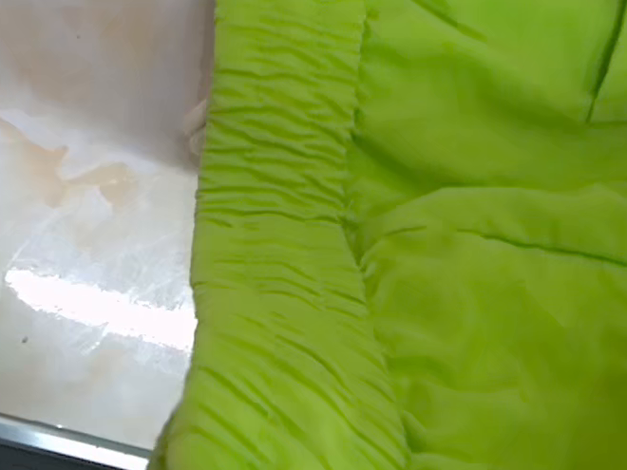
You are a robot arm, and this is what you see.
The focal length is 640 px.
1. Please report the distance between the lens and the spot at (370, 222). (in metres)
That's 0.203 m.
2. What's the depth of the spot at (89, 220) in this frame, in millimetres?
Roughly 214 mm from the viewpoint.
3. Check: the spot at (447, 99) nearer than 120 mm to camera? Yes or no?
No
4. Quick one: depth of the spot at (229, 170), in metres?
It's 0.188 m away.
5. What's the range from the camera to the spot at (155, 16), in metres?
The camera is 0.205 m from the spot at (155, 16).
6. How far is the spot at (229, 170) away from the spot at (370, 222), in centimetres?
I get 4.7 cm.
